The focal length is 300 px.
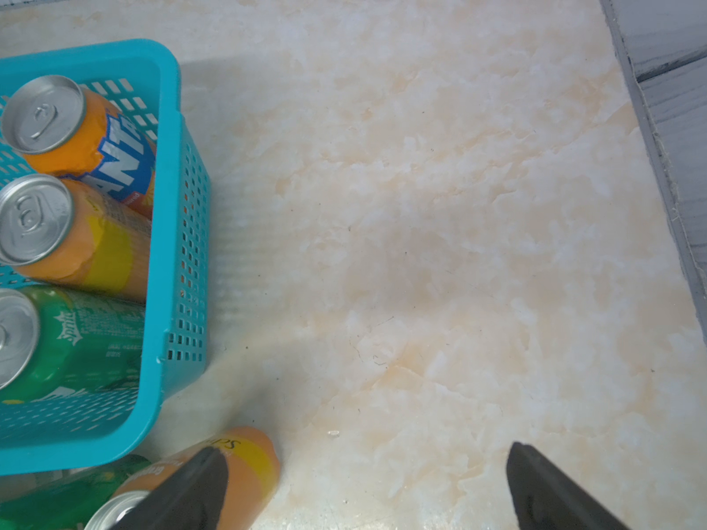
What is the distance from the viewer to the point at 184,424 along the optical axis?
259mm

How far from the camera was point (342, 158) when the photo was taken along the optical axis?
0.994 feet

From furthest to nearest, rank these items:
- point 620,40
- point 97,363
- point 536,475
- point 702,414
point 620,40
point 702,414
point 97,363
point 536,475

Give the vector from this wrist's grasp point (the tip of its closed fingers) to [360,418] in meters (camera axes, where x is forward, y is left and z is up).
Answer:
(0.150, -0.001, -0.065)

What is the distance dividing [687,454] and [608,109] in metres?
0.286

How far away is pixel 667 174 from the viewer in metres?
0.262

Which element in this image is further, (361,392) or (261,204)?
(261,204)

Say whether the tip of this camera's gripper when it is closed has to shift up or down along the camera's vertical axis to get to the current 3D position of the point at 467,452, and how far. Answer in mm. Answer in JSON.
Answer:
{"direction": "down", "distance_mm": 85}

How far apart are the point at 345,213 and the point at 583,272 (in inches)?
8.56

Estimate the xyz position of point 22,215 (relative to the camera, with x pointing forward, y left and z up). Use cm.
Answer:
(18.6, 19.4, 2.7)

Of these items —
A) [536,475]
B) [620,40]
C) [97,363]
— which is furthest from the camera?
[620,40]

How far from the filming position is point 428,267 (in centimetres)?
26.6

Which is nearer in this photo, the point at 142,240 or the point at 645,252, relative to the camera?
the point at 142,240

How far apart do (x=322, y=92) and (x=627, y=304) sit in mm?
343

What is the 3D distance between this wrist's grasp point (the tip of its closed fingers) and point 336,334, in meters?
0.170

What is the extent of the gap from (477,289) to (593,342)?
0.333 ft

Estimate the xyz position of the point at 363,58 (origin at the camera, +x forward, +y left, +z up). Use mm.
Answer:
(330, -12, 207)

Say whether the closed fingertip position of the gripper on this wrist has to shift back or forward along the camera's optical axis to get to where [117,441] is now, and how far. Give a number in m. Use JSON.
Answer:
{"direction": "forward", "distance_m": 0.068}

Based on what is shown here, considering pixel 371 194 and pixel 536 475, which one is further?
pixel 371 194

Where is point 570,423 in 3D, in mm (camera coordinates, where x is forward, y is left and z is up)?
(222, -173, -118)

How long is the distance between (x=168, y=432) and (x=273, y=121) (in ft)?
0.961

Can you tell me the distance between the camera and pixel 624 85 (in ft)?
0.944

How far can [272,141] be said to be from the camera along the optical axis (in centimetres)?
31.7

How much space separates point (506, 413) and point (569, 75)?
31.2 centimetres

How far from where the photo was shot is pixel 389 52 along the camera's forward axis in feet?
1.077

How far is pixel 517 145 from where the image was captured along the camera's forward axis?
11.21 inches

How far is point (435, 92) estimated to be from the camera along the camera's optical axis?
31.0cm
